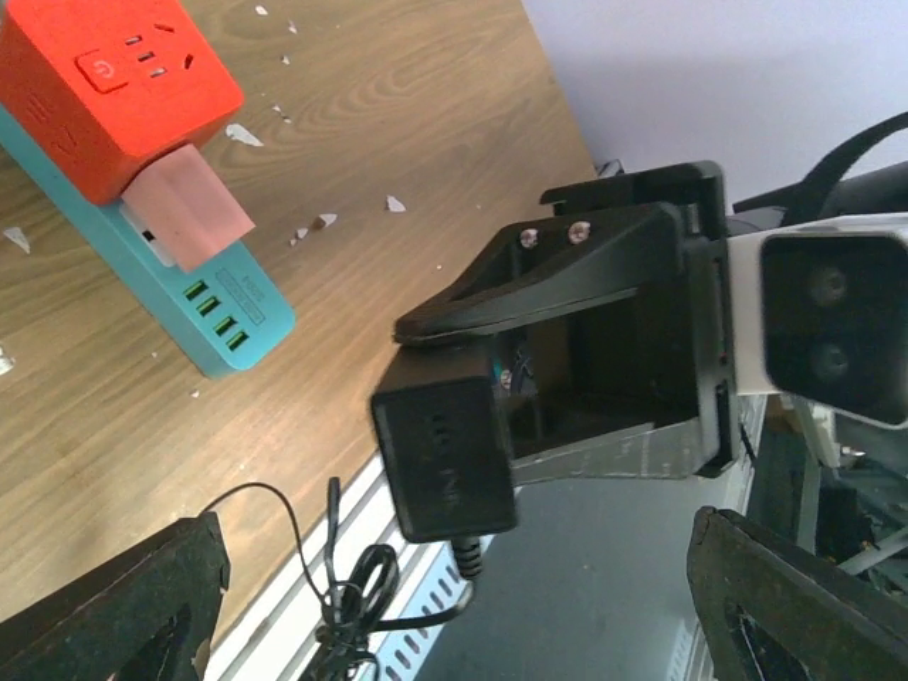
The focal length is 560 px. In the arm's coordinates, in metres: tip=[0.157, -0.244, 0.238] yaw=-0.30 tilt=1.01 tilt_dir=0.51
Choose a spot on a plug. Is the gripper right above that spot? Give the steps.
Plug: pixel (111, 84)
Going straight down, the gripper lands at: (78, 503)
Offset right in the picture ≈ -0.030 m, after correcting for the viewing angle (in raw pixels, the point is right of the landing spot)
Offset up in the picture ≈ 0.148 m
Picture right, in the arm's axes = (cos(yaw), sin(yaw)) = (cos(-0.30), sin(-0.30)) = (0.955, -0.296)
Picture up, in the arm's axes = (-sin(yaw), cos(yaw)) = (0.296, 0.955)
Move = offset right × picture right + offset up × picture up = -0.030 × (0.955, -0.296) + 0.148 × (0.296, 0.955) = (0.015, 0.150) m
Target = tip + move = (0.157, -0.244) + (0.015, 0.150) = (0.172, -0.094) m
Length of the move = √(0.015² + 0.150²) = 0.151 m
Lined up (within 0.02 m)? 0.151 ≥ 0.02, so no
